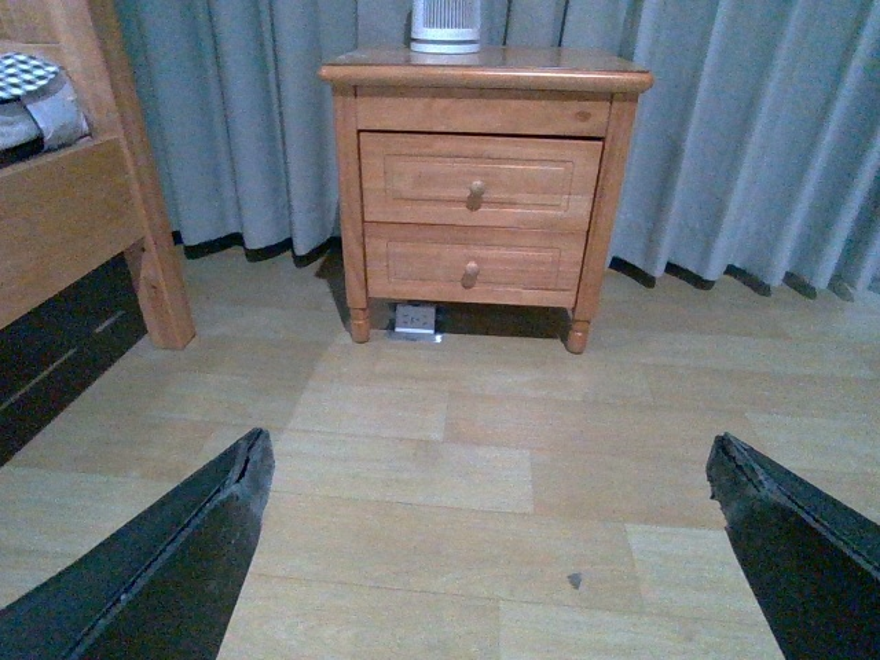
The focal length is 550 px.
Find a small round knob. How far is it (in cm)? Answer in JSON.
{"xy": [472, 268], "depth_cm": 93.6}
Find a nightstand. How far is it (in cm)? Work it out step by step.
Location: (484, 158)
Endpoints: (339, 189), (617, 203)
Size in the image = sqrt((617 - 339)^2 + (203 - 189)^2) = 278 px
Actual size: about 43.9 cm
Distance = focal length * actual size / size in the image = 550 * 43.9 / 278 = 86.9 cm
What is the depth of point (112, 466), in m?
0.773
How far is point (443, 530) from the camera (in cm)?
69.6
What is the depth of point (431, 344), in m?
1.056
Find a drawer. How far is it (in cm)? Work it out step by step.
Location: (422, 179)
Endpoints: (361, 176), (594, 186)
Size in the image = sqrt((594 - 361)^2 + (186 - 176)^2) = 233 px
Actual size: about 36.4 cm
Distance = focal length * actual size / size in the image = 550 * 36.4 / 233 = 85.9 cm
